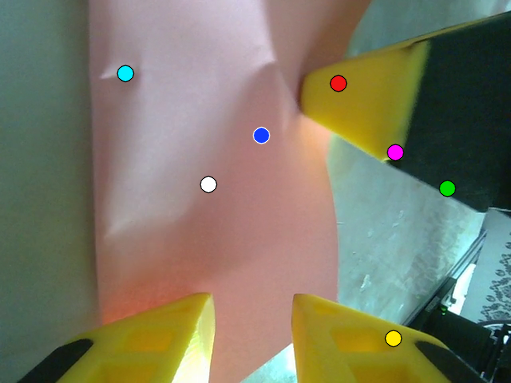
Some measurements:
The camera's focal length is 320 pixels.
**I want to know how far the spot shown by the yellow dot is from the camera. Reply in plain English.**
Estimated at 6.5 cm.

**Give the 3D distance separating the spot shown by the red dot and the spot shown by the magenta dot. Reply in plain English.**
Approximately 2.9 cm.

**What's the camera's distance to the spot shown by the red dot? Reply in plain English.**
It's about 10.1 cm away.

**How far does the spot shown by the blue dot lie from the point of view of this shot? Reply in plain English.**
Depth: 10.6 cm.

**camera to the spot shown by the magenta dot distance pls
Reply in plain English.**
I'd estimate 9.4 cm.

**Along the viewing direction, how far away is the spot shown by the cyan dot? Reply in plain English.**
Somewhere near 7.1 cm.

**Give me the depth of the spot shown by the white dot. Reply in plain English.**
Somewhere near 9.6 cm.

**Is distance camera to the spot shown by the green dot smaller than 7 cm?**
no

